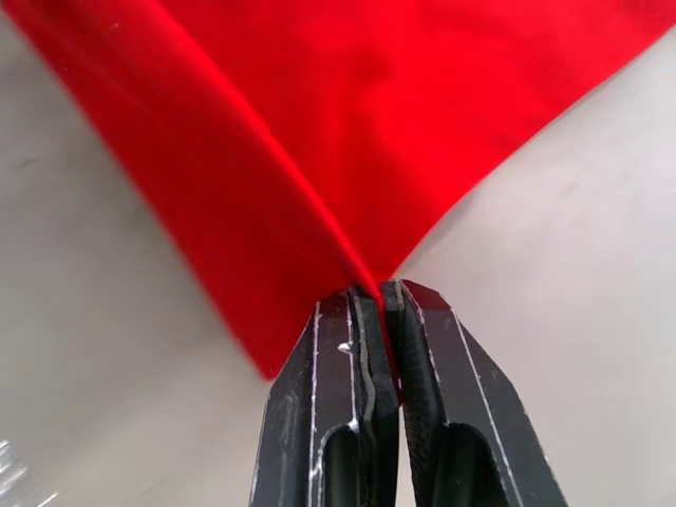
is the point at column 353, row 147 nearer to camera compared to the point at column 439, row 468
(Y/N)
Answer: N
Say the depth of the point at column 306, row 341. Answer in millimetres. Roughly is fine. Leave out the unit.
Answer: 70
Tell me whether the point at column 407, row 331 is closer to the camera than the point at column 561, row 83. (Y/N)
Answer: Y
